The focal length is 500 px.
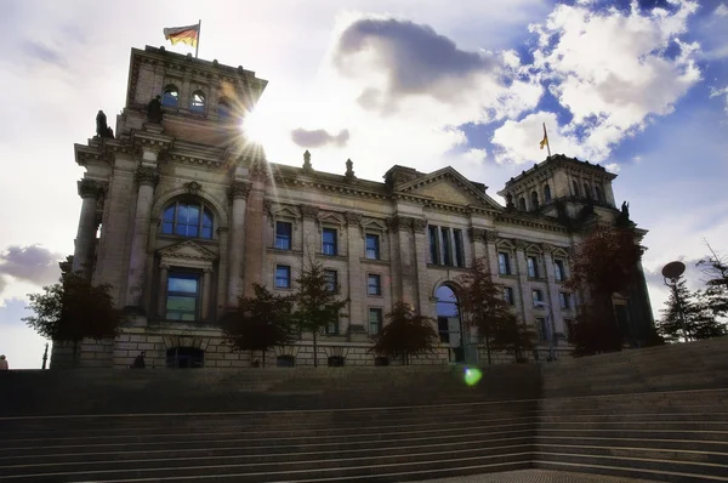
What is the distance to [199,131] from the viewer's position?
41125 millimetres

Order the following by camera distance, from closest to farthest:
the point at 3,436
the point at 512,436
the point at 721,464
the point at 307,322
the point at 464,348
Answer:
the point at 721,464 → the point at 3,436 → the point at 512,436 → the point at 307,322 → the point at 464,348

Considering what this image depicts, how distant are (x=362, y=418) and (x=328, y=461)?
358cm

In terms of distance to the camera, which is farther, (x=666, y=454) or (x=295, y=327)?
(x=295, y=327)

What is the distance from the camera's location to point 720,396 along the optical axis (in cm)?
1549

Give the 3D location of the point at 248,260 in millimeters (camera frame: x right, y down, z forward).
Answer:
(-8396, 1363, 36156)

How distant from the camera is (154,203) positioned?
3544 cm

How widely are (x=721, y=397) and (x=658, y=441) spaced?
8.46ft

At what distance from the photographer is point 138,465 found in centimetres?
1439

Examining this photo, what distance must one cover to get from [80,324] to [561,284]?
44.1 meters

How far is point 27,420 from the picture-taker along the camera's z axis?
16078 mm

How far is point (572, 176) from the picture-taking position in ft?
198

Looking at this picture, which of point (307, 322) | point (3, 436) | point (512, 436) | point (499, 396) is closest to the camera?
point (3, 436)

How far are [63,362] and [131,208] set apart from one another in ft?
35.1

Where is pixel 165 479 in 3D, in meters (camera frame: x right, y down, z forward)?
(-5.47, 6.57, 13.75)

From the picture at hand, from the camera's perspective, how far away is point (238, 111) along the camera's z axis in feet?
145

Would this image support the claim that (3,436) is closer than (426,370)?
Yes

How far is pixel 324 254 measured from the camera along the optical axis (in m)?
40.8

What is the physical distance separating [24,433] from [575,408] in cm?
1933

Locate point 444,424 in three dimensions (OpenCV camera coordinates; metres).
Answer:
(3.10, 7.01, 19.16)

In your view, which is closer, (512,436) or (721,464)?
(721,464)

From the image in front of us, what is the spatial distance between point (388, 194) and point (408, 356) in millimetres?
14900

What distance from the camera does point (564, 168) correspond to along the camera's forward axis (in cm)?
5972
